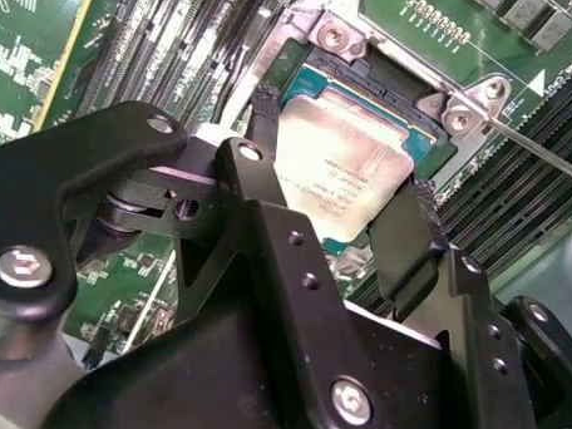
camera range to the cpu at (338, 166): 14.6 cm
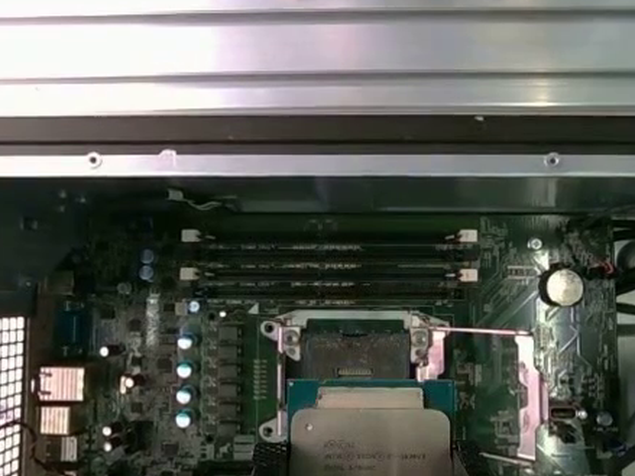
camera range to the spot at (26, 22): 36.1 cm
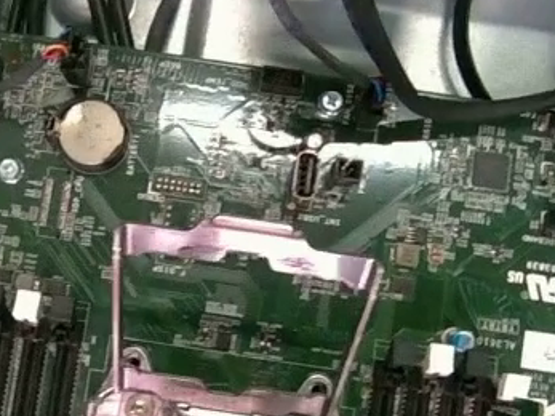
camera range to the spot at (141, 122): 19.7 cm
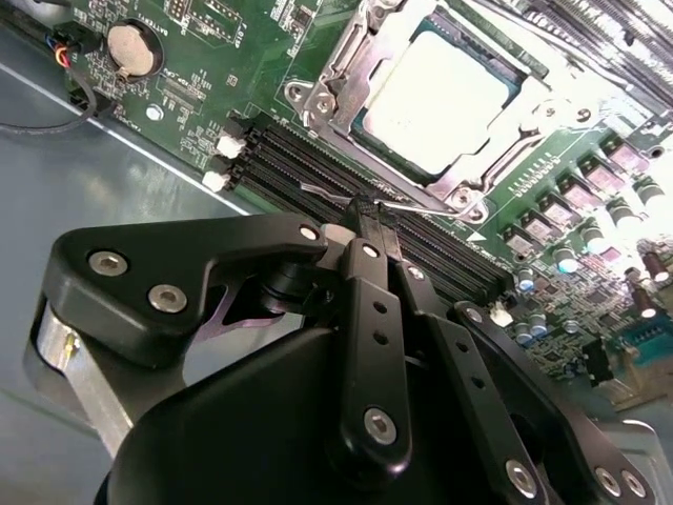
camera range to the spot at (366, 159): 17.9 cm
